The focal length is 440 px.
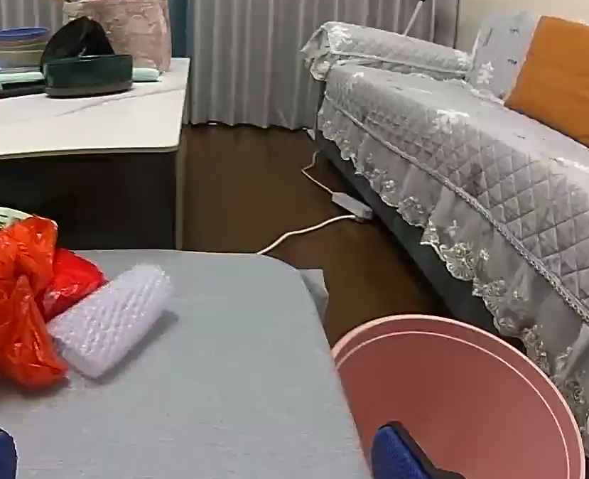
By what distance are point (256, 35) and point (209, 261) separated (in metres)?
1.950

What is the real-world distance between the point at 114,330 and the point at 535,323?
597mm

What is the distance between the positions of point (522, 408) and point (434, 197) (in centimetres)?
58.8

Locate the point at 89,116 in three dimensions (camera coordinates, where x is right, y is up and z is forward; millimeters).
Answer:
(-224, 148, 445)

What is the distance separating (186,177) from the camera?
4.844 feet

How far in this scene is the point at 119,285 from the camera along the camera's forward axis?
0.931ft

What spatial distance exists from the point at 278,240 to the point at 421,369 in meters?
0.726

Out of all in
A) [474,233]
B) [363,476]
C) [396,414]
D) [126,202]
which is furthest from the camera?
[474,233]

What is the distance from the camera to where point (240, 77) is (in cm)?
211.5

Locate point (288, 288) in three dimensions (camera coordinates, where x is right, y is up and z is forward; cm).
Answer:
(-0.5, -4.0, 36.4)

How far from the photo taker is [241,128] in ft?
7.277

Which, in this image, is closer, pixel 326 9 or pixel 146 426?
pixel 146 426

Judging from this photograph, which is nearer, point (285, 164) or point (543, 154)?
point (543, 154)

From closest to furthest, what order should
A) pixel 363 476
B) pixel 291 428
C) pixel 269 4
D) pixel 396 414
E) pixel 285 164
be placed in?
pixel 363 476, pixel 291 428, pixel 396 414, pixel 285 164, pixel 269 4

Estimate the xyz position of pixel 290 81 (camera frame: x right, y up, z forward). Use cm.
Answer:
(0.9, 81.8, 216.9)

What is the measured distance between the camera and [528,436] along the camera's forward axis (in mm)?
355

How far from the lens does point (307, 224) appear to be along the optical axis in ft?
4.079

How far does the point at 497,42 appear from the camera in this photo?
1.578 m

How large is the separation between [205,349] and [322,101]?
157.4 centimetres

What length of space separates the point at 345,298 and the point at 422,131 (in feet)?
1.363

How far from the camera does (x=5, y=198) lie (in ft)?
1.074

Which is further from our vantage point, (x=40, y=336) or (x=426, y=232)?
(x=426, y=232)

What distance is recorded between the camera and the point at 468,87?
5.494 feet
